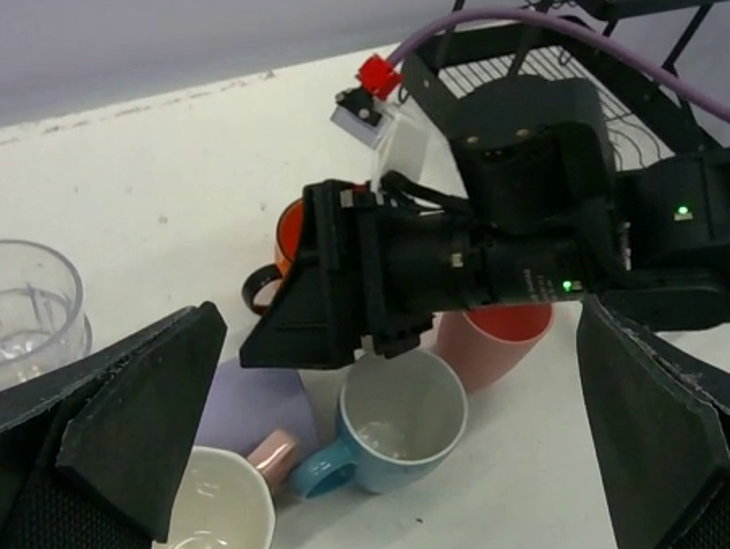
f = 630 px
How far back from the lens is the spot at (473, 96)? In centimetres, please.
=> 27.8 centimetres
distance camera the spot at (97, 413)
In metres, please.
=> 0.103 metres
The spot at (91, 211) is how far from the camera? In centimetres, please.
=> 56.8 centimetres
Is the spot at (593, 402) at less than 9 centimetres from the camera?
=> no
